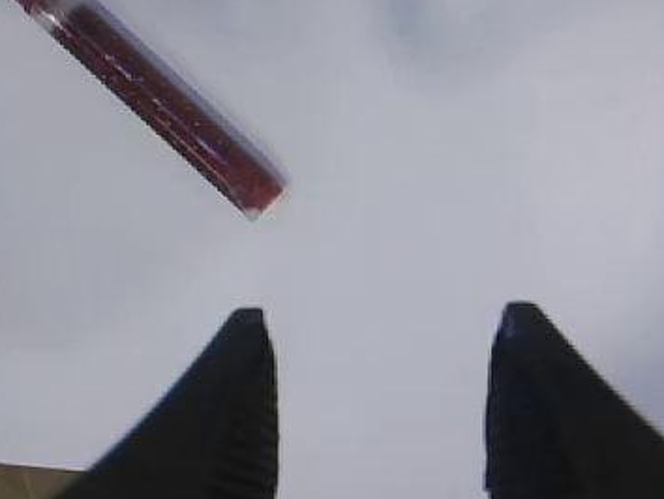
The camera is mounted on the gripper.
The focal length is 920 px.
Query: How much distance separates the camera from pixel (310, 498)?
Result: Around 34.2 centimeters.
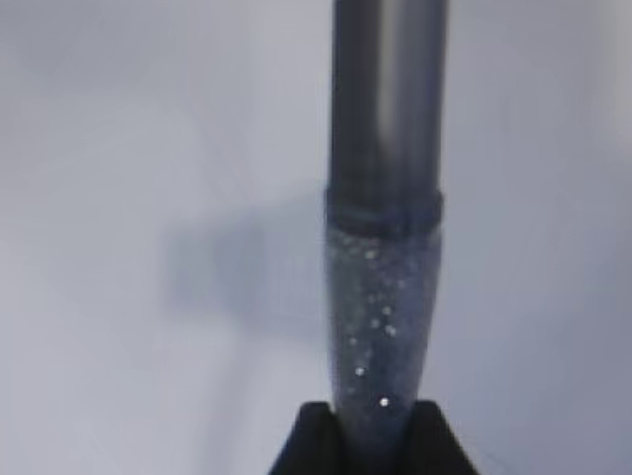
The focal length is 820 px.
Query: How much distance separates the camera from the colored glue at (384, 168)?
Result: Around 8.9 centimeters.
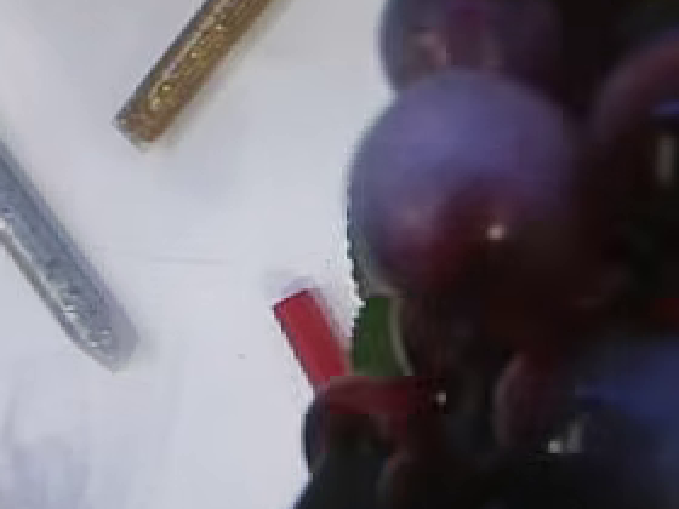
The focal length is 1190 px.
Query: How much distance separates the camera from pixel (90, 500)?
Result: Around 39.0 centimeters.
